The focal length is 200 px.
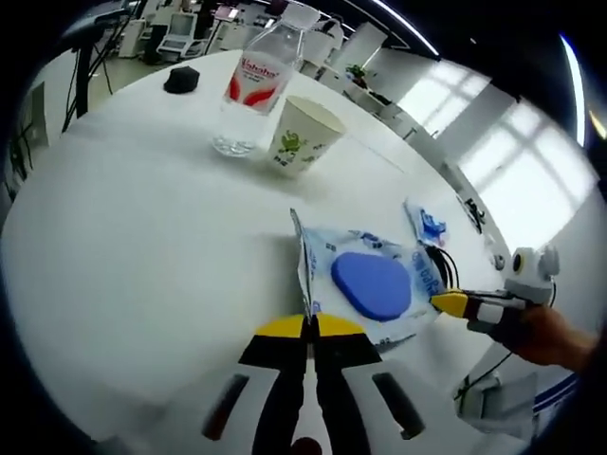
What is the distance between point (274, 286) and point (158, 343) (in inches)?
3.89

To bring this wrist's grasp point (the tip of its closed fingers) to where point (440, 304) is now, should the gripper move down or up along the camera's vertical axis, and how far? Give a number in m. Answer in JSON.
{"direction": "down", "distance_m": 0.044}

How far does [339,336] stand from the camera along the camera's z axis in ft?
0.26

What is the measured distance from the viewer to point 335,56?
157.07 inches

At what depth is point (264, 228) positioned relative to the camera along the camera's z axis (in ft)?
0.58

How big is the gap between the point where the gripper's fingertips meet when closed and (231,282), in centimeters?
5.6

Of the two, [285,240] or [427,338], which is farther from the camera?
[427,338]

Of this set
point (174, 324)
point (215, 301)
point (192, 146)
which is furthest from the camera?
point (192, 146)

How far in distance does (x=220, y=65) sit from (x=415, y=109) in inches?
174.00

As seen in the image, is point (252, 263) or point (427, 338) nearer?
point (252, 263)

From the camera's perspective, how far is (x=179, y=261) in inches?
4.74

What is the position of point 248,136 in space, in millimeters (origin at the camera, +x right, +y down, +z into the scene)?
(-64, -95, 189)

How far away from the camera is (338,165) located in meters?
0.33

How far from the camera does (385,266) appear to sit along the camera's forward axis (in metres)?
0.21

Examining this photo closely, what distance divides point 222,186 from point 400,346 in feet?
0.83

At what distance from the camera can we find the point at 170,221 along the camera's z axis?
130 millimetres

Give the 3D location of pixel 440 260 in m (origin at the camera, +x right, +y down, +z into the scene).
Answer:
(0.249, 0.064, 0.320)

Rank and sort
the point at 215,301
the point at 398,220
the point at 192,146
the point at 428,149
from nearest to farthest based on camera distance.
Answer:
the point at 215,301 → the point at 192,146 → the point at 398,220 → the point at 428,149

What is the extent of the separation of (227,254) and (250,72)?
156 mm

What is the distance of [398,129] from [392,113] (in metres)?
0.69

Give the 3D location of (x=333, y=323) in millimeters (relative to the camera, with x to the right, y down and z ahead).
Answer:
(12, 49, 93)

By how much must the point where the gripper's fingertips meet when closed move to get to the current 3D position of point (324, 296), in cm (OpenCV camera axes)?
(1.5, 0.7, 3.3)

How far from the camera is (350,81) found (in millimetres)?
2605

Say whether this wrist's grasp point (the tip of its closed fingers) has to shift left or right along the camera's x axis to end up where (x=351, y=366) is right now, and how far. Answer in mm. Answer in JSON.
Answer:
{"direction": "right", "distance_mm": 18}

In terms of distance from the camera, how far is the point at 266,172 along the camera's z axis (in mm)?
220

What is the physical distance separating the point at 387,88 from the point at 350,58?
1.38m

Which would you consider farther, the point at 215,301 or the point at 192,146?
the point at 192,146
